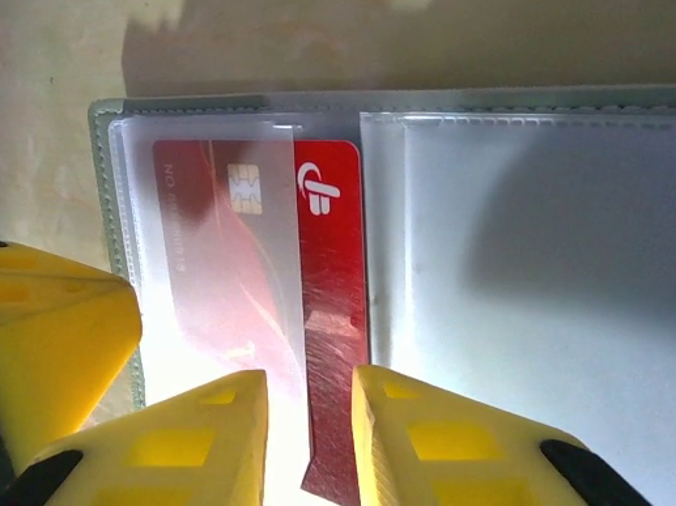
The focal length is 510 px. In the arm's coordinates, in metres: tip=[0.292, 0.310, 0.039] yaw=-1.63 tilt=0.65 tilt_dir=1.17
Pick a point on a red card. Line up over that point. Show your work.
Red card: at (327, 165)
Going straight down, the gripper lands at: (353, 354)
Gap right in the image ≈ -0.005 m
Gap up in the image ≈ 0.039 m
Image right, in the arm's axes = (cos(yaw), sin(yaw)) = (cos(-1.63), sin(-1.63)) = (-0.059, -0.998)
Image up, in the arm's axes = (-sin(yaw), cos(yaw)) = (0.998, -0.059)
Move = gap right × image right + gap up × image up = -0.005 × (-0.059, -0.998) + 0.039 × (0.998, -0.059) = (0.039, 0.003) m
Goal = tip + move = (0.292, 0.310) + (0.039, 0.003) = (0.331, 0.313) m
Length of the move = √(0.039² + 0.003²) = 0.039 m
Lined up before moving (within 0.02 m)? 0.039 ≥ 0.02, so no
